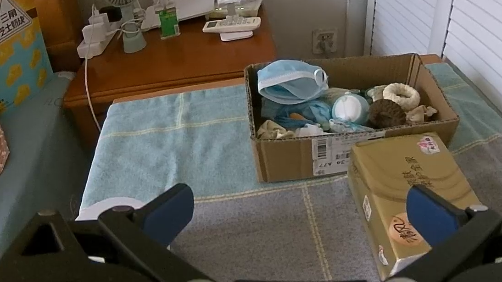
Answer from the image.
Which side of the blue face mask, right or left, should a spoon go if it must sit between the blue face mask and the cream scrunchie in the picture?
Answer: Right
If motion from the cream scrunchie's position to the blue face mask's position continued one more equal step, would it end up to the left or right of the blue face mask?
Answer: Left
